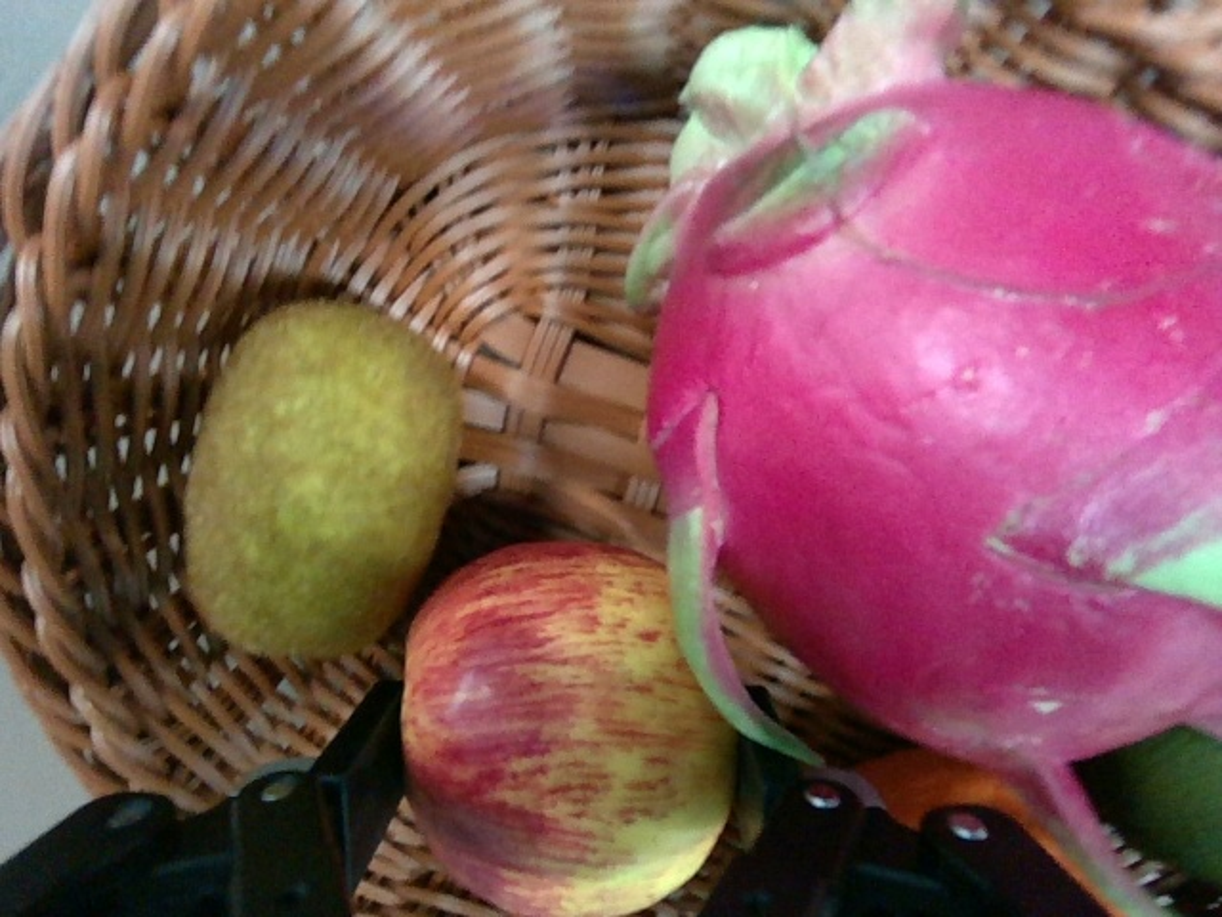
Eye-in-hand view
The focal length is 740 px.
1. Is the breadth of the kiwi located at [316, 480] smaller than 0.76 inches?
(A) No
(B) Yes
A
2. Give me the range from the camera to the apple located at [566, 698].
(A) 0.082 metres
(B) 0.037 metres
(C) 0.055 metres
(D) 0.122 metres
D
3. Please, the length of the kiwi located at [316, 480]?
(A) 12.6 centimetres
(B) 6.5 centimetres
B
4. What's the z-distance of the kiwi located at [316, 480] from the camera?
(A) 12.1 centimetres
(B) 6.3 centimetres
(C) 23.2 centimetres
A
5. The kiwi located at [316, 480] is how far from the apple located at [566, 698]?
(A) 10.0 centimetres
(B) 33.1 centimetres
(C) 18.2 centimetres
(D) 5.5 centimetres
D
